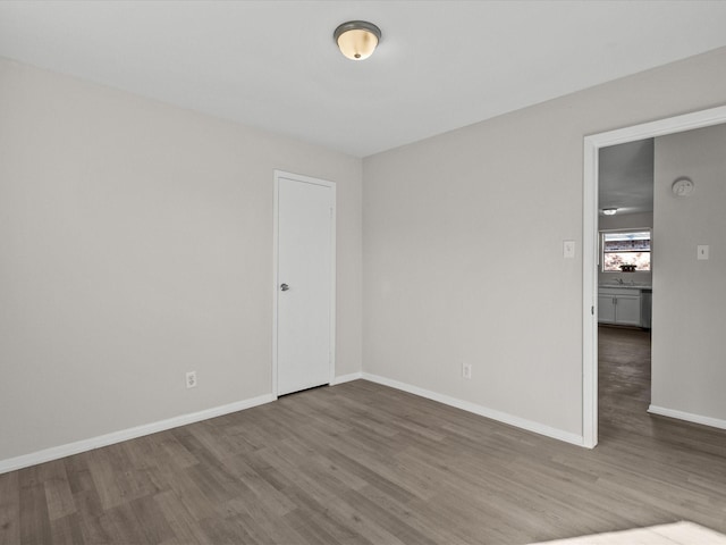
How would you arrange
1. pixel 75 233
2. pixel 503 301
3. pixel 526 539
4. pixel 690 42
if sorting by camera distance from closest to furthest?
1. pixel 526 539
2. pixel 690 42
3. pixel 75 233
4. pixel 503 301

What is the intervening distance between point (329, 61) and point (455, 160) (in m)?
1.60

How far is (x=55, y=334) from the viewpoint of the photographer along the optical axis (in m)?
2.54

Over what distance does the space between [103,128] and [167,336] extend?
1.58 metres

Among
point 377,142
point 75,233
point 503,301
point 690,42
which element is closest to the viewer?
point 690,42

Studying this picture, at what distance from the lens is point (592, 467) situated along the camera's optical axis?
2.44 meters

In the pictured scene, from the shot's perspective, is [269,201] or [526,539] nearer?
[526,539]

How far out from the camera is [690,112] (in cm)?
234

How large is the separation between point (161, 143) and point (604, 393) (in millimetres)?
4635

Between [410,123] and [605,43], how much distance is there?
1564 millimetres

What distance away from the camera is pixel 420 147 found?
390cm

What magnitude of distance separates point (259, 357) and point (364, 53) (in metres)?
2.66

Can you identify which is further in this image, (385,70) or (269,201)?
(269,201)

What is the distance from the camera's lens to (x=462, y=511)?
199 centimetres

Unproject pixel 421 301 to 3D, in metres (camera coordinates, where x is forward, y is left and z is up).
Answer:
(3.89, -0.59, -0.29)

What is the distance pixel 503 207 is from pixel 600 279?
719 centimetres

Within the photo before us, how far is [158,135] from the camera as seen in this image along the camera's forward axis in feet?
9.78

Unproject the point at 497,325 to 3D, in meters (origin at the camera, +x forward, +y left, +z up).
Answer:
(3.28, -1.14, -0.45)

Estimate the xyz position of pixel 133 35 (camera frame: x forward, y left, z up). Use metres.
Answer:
(2.15, 1.29, 1.32)

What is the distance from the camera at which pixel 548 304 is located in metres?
2.96

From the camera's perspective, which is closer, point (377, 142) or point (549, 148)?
point (549, 148)

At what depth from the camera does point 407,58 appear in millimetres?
2385

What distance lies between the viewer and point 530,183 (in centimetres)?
306
